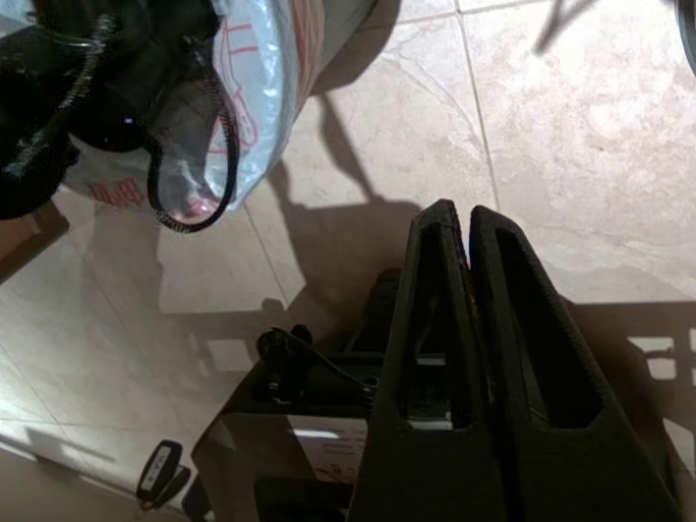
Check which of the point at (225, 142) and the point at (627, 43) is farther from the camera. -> The point at (627, 43)
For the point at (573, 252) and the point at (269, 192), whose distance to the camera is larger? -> The point at (269, 192)
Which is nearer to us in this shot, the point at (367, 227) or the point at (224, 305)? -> The point at (367, 227)
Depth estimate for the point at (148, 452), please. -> 1.242 meters
